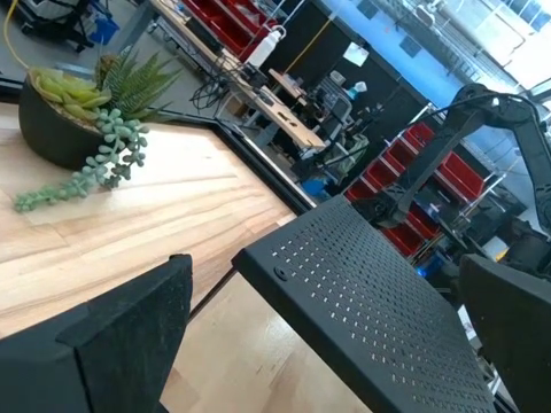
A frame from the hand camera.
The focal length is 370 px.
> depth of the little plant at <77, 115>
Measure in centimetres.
33.5 cm
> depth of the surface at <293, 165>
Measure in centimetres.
304.8 cm
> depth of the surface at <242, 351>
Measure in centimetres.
35.4 cm
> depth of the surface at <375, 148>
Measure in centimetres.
426.3 cm
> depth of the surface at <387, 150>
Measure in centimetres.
418.9 cm
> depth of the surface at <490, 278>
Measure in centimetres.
8.9 cm
